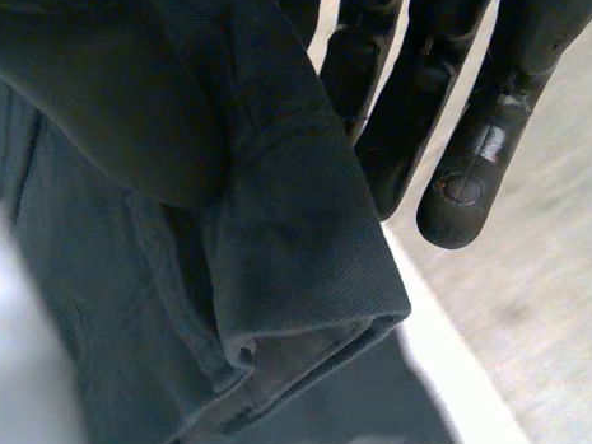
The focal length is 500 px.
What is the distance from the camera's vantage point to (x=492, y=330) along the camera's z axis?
0.55 meters

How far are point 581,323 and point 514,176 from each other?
0.17m

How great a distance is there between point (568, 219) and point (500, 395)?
0.20 metres

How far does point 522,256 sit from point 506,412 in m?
0.17

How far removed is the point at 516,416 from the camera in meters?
0.54

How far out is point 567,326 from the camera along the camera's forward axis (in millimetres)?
516

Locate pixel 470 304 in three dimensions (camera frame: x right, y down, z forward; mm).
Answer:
(198, 94, 567)

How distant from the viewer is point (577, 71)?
0.52 metres

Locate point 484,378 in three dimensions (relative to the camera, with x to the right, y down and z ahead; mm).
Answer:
(211, 175, 555)

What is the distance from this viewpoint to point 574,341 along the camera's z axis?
0.51 metres

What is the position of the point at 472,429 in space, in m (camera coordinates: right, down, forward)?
(0.167, 0.196, 0.465)

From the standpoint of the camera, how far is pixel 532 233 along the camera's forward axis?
53.6cm

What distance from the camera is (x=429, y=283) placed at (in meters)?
0.59

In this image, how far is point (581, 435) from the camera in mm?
505

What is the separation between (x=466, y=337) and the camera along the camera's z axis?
56.7 centimetres
